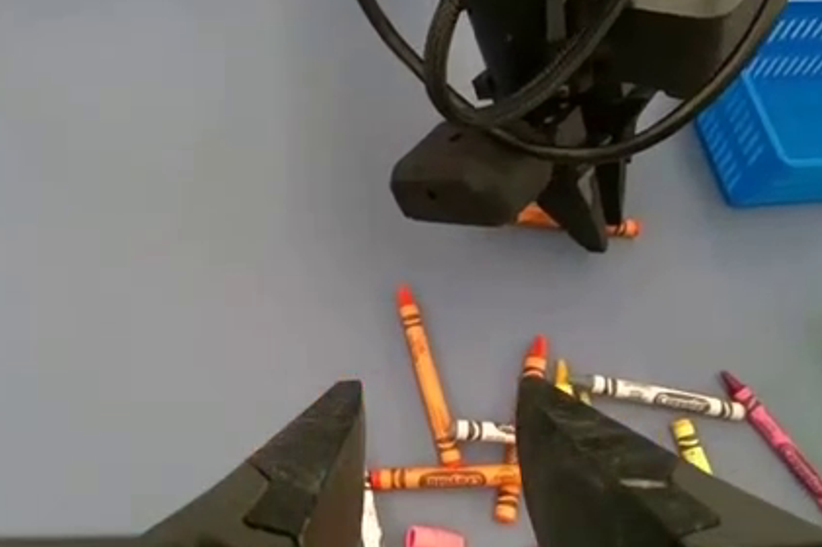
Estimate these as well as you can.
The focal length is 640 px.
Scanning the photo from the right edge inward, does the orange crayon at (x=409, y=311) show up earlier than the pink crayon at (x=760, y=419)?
No.
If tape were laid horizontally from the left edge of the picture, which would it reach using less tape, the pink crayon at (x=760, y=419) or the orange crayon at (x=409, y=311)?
The orange crayon.
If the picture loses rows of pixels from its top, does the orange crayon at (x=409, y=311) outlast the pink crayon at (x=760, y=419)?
No.
